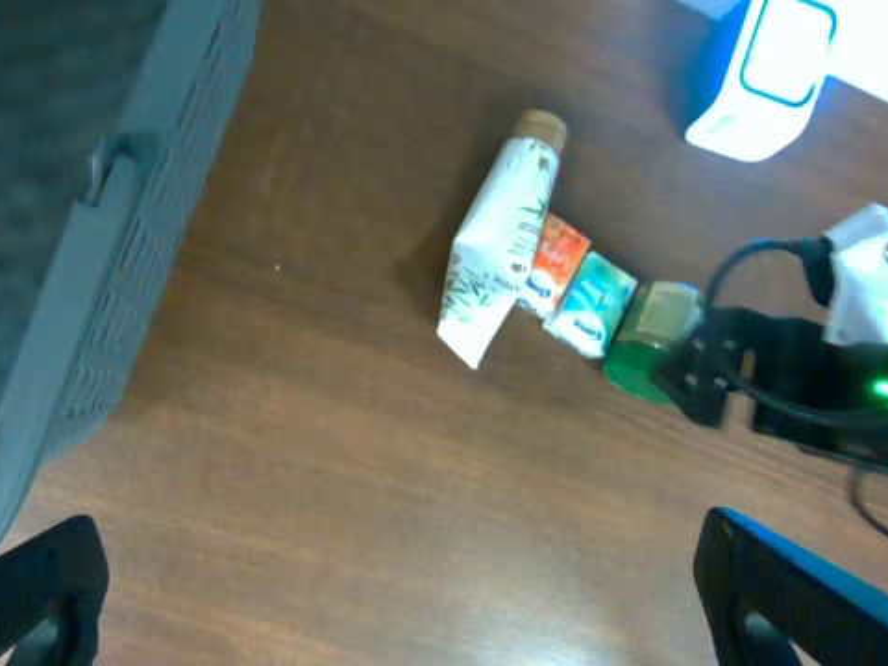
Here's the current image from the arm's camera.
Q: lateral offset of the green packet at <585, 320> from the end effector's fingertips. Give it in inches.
Approximately 6 in to the right.
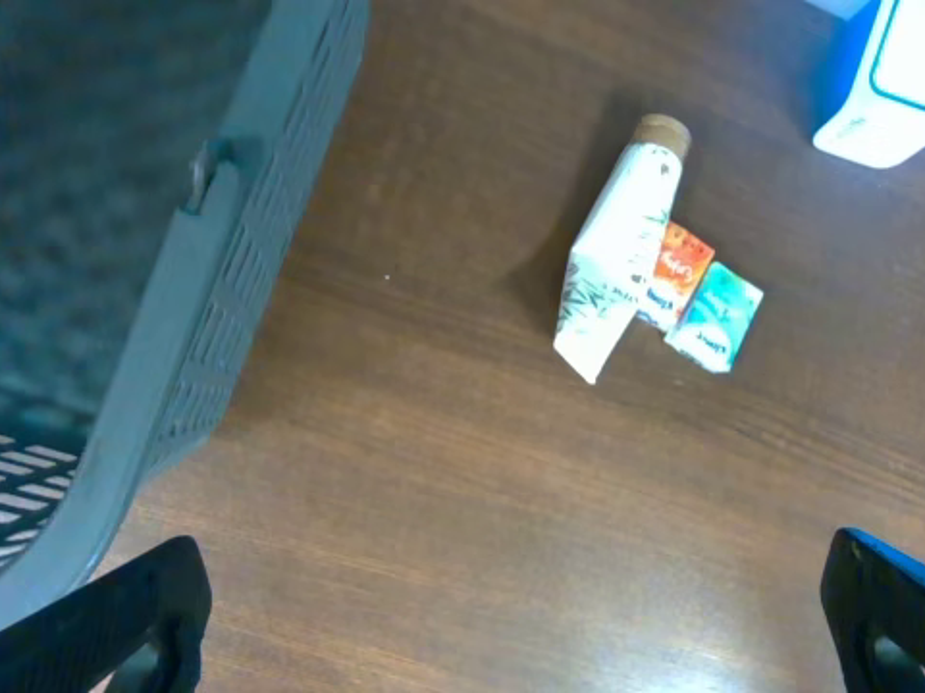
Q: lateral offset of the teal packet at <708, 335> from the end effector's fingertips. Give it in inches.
Approximately 6 in to the right.
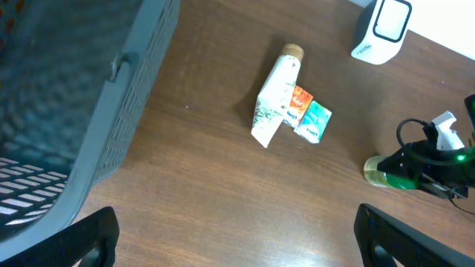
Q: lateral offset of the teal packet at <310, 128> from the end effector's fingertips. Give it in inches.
Approximately 6 in to the right.
